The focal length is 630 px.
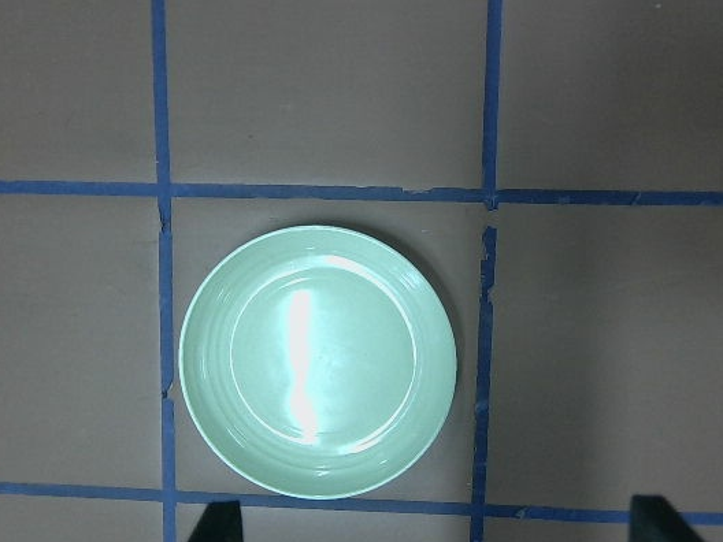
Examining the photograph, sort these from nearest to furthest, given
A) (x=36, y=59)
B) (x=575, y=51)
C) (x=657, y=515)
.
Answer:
(x=657, y=515), (x=575, y=51), (x=36, y=59)

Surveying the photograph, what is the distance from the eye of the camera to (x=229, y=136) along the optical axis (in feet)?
1.551

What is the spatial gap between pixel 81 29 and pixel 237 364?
0.894ft

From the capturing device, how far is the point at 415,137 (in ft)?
1.512

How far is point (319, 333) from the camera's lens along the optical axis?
0.479m

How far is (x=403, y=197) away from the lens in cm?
46.6

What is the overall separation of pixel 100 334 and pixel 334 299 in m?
0.186

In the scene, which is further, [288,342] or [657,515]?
[288,342]

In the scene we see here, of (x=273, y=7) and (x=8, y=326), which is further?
(x=8, y=326)

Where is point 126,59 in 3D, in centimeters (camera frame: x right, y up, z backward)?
(-17.2, 15.5, -47.3)

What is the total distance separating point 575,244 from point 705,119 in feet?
0.410

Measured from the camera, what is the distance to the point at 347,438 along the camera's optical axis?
485 millimetres

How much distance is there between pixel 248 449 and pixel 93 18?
0.340m

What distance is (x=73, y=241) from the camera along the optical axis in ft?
1.613

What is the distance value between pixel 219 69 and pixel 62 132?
5.08 inches

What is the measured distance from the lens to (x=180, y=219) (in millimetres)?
483

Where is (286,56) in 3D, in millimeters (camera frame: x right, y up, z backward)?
(-54, 155, -463)

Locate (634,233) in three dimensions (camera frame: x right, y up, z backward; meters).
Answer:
(0.199, 0.027, -0.454)

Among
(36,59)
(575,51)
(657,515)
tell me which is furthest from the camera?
(36,59)

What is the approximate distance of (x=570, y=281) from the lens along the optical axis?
462 mm

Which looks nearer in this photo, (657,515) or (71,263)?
(657,515)

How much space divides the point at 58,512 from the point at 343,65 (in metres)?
0.419

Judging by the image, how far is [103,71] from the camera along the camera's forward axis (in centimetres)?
47.6
